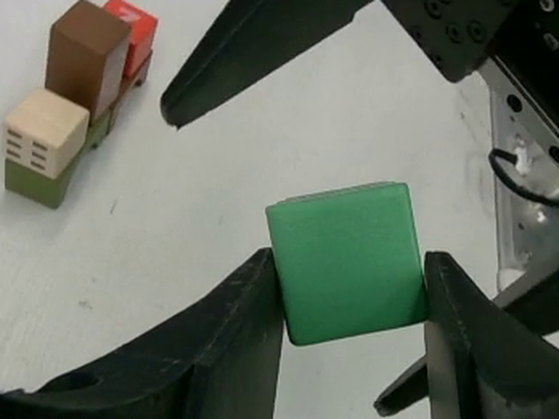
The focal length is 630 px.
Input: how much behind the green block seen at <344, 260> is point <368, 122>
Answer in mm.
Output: 355
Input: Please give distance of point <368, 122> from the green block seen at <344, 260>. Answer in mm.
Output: 369
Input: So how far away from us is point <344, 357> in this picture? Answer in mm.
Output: 389
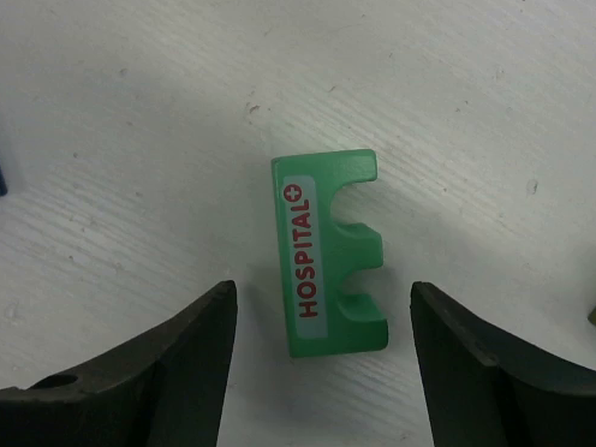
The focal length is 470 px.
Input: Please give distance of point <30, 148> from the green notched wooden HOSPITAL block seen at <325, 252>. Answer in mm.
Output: 101
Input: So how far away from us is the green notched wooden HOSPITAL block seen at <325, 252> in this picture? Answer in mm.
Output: 132
